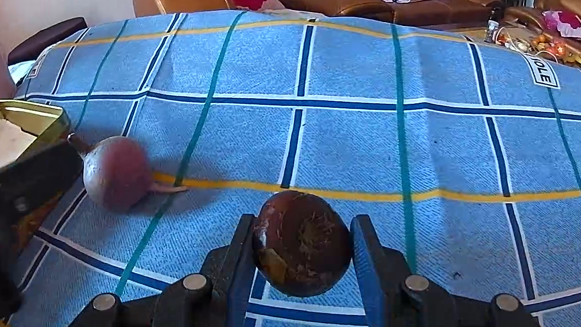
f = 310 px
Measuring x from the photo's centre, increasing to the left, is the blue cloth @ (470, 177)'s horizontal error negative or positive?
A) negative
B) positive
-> A)
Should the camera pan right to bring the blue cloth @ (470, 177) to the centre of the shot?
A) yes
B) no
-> A)
